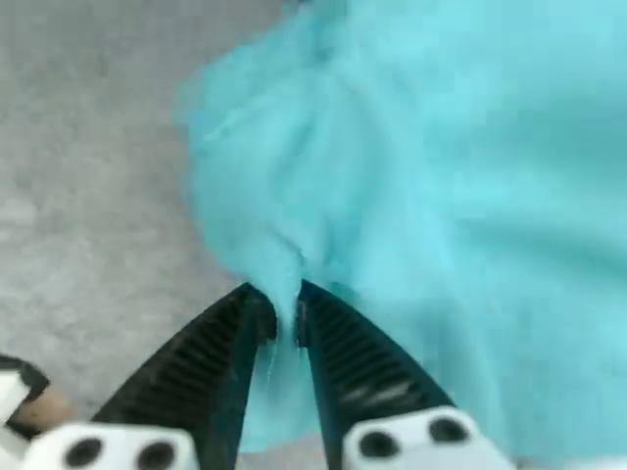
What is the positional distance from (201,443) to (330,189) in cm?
6.4

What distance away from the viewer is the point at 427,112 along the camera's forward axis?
4.03 inches

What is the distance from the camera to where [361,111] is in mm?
103

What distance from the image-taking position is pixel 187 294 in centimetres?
13.9

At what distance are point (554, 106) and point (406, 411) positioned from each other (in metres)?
0.073

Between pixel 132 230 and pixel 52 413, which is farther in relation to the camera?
pixel 52 413

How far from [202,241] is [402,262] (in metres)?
0.057

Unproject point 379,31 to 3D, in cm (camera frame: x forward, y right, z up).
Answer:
(9.4, 1.5, 4.2)

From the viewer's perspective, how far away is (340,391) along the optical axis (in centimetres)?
8.9

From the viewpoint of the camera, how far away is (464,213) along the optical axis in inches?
4.48

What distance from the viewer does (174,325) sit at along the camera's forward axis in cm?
14.6

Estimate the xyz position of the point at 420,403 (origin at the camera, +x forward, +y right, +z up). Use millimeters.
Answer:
(85, 21, -33)

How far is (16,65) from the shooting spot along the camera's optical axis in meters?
0.107

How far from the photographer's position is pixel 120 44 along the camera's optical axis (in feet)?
0.338

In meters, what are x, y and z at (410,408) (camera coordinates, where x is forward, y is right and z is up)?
(0.084, 0.019, -0.033)

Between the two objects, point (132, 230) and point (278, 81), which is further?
point (132, 230)

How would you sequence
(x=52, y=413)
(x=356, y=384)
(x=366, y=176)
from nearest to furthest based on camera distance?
(x=356, y=384)
(x=366, y=176)
(x=52, y=413)

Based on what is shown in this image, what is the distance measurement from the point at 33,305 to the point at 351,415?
117 mm

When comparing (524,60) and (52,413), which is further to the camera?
(52,413)

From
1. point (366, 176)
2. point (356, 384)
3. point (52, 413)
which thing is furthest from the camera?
point (52, 413)

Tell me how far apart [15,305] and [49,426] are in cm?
6.5

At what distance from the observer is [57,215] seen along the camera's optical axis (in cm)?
12.8
